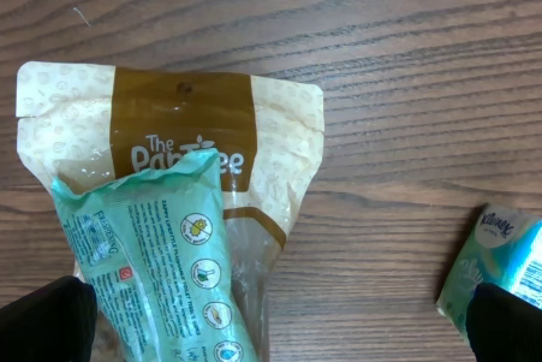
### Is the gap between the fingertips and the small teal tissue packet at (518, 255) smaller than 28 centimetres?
yes

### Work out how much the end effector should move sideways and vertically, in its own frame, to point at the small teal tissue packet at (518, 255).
12.2 centimetres right; 5.6 centimetres down

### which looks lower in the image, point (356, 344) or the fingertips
point (356, 344)

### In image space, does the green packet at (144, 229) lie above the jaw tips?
yes

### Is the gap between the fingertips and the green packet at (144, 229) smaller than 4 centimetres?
no

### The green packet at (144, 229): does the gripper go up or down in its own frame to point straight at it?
down

